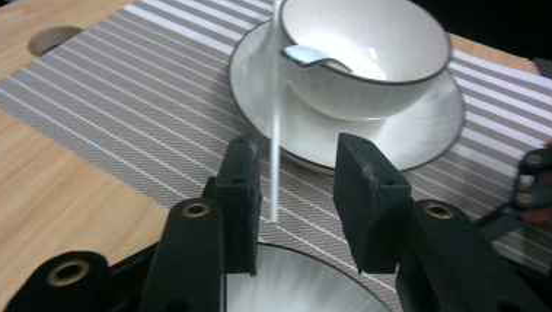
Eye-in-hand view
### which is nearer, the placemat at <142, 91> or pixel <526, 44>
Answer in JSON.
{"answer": "placemat at <142, 91>"}

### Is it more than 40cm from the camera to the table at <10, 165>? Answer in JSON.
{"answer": false}

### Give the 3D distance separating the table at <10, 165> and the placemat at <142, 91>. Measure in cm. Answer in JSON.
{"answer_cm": 10.1}

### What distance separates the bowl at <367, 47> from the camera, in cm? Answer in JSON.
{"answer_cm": 25.0}

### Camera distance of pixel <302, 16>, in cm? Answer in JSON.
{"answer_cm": 22.8}

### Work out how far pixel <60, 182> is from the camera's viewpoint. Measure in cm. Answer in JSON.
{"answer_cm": 19.9}

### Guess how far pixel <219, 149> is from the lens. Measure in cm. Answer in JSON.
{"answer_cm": 22.7}

